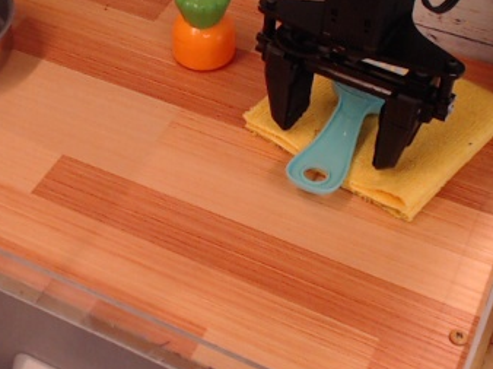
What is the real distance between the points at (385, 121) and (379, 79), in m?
0.020
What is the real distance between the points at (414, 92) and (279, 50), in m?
0.068
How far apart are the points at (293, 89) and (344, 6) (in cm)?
6.4
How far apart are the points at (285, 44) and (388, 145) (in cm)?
7.0
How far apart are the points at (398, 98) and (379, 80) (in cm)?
1.6
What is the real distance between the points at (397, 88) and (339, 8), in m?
0.048
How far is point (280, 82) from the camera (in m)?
0.442
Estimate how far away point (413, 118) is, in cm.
40.8
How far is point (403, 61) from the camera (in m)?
0.399
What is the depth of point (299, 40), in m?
0.440
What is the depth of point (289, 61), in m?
0.431
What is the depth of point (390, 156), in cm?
43.0
